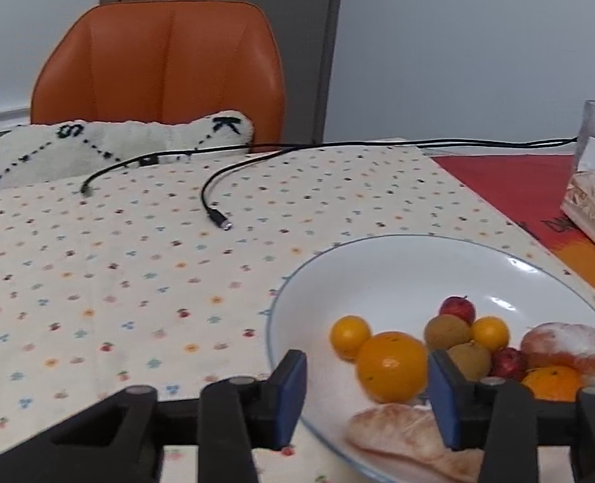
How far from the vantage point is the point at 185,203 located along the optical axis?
16.86 inches

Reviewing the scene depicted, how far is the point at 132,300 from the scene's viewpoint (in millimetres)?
304

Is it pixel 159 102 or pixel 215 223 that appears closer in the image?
pixel 215 223

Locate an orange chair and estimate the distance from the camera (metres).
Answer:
(159, 59), 0.811 metres

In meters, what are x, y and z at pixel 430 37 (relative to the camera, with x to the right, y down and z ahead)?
(0.362, -0.585, 1.216)

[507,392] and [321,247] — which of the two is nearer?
[507,392]

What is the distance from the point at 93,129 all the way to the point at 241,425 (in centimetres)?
75.9

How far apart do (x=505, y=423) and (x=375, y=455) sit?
128mm

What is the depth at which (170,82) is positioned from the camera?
2.705ft

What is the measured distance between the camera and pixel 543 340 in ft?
0.73

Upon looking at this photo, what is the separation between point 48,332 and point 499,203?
45.0cm

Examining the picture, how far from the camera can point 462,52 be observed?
3.647ft

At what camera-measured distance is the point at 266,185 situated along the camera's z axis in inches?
18.52

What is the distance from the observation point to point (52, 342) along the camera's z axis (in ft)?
0.86

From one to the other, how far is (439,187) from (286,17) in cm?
137.6

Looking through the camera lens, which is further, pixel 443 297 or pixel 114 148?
pixel 114 148

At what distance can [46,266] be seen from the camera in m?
0.33

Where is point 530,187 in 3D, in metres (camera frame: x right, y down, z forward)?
(0.288, -0.069, 0.534)

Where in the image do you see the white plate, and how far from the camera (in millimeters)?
(419, 251), 317 millimeters
